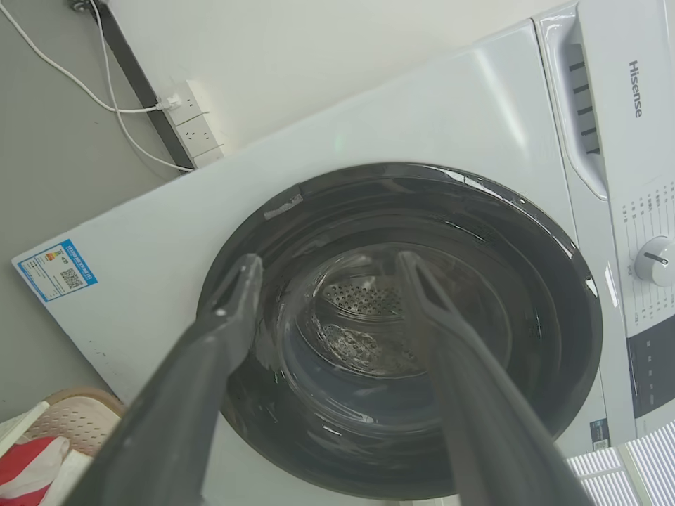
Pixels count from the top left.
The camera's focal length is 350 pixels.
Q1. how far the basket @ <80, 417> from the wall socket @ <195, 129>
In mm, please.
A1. 814 millimeters

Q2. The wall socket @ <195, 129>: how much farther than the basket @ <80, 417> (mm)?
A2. 575 millimeters

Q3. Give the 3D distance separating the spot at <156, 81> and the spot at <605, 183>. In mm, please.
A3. 1087 millimeters

